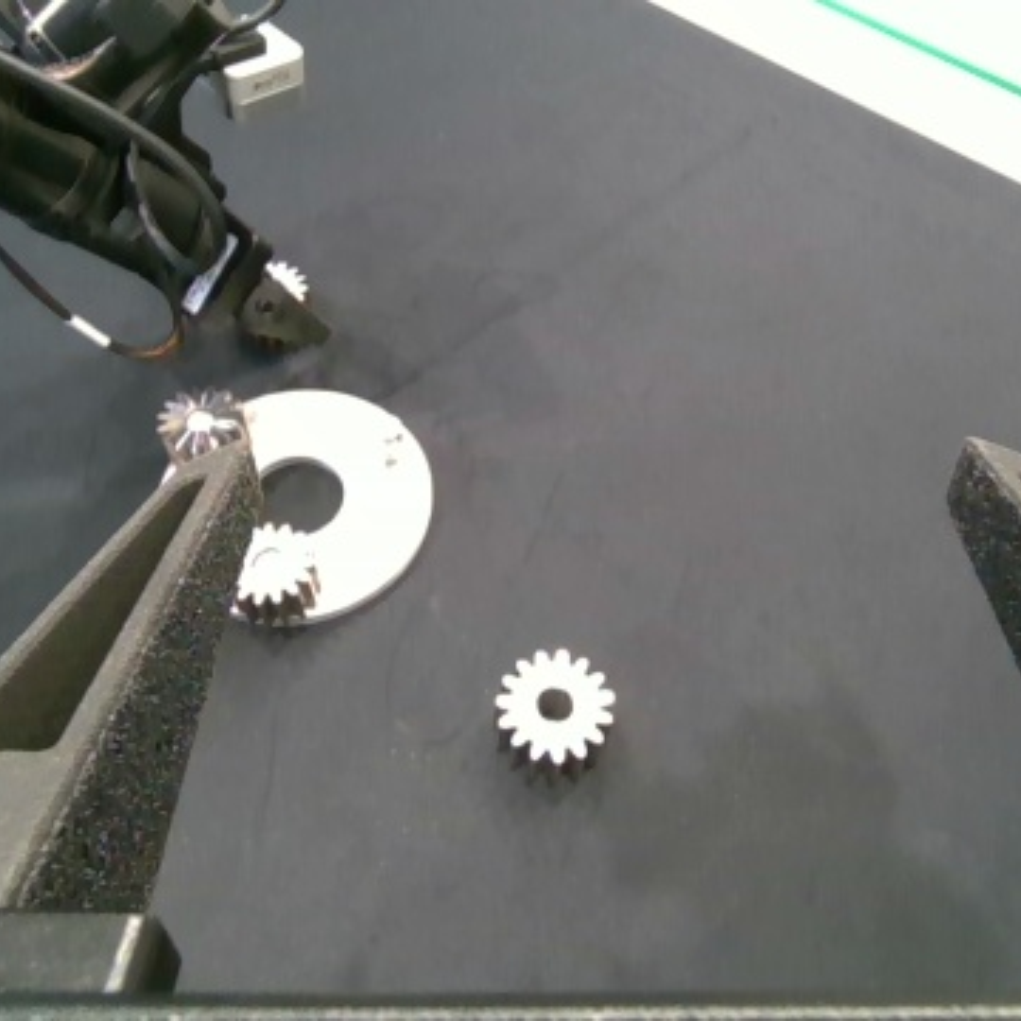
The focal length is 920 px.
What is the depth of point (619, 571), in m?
0.464
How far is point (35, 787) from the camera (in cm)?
7.3
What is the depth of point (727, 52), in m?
0.712
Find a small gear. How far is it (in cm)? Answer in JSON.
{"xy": [554, 704], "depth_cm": 41.2}
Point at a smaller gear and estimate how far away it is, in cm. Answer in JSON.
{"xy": [202, 421], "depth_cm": 47.3}
